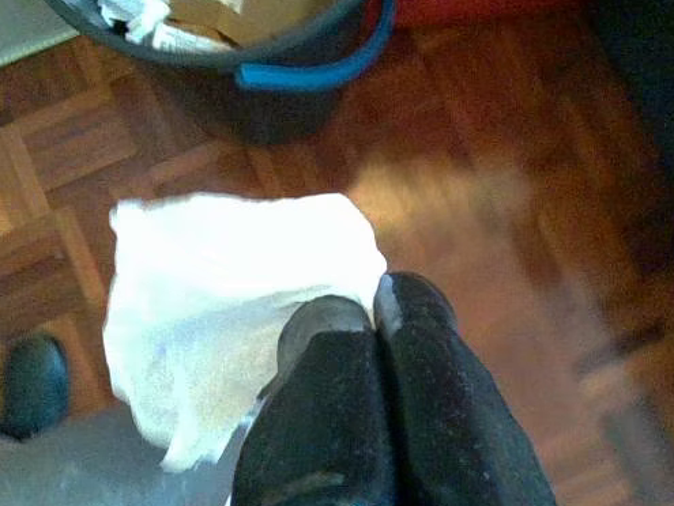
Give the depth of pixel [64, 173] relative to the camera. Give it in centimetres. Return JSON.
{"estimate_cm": 69.1}
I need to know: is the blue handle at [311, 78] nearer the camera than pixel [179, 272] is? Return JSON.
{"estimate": false}
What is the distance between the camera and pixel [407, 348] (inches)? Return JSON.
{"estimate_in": 2.8}
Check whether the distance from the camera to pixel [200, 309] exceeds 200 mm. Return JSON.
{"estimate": false}
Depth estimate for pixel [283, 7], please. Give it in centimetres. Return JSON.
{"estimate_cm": 52.4}
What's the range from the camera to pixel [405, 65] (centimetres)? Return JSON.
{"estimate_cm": 66.6}
